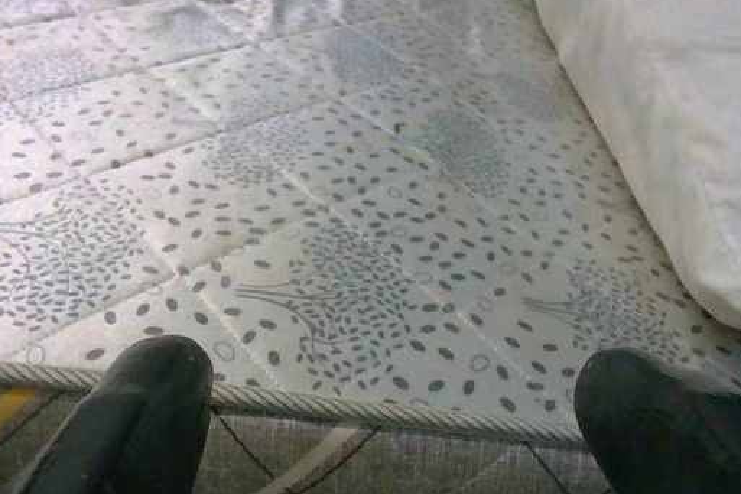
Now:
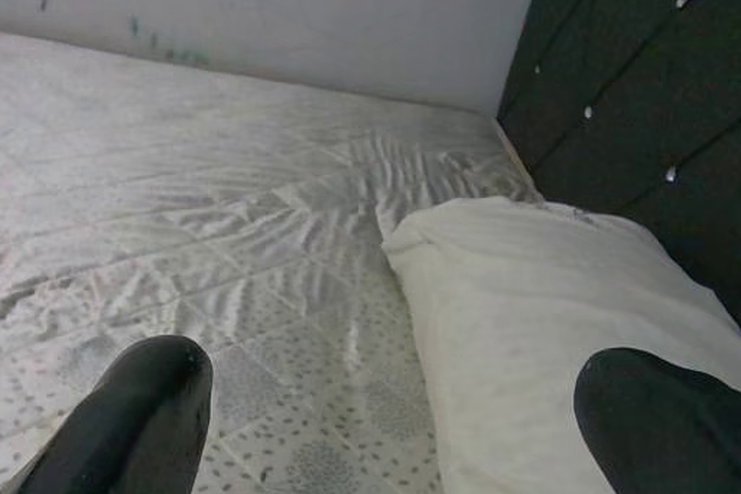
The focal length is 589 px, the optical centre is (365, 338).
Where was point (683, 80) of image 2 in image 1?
out of view
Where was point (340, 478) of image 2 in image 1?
[483, 141]
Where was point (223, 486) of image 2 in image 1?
[352, 132]
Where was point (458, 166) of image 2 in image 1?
out of view
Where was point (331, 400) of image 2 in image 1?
[461, 82]
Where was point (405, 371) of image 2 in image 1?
[540, 64]
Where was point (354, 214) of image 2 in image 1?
out of view
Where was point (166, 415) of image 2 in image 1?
on the gripper
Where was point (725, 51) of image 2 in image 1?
out of view
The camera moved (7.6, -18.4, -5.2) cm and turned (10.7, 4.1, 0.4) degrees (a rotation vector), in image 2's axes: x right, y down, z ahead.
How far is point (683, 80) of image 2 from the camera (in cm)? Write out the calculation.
Same point in image 1: out of view, so can't triangulate
Depth by eye ≈ 72.4 cm
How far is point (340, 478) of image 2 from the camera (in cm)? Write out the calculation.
Same point in image 1: (483, 141)
Lens distortion: small
Without the rotation = (483, 141) rotated by (-10.7, -4.1, -0.4) degrees = (435, 258)
Shift in y = 258 − 478 = -220 px
Pixels from centre = 258 − 338 = -80 px
Depth = (focal length × move down − pixels from centre × move ahead) / shift = (589 × (-18.4) − (-80) × (-5.2)) / (-220) = (-10837.6 − 416) / (-220) = -11253.6 / (-220) = 51.2 cm
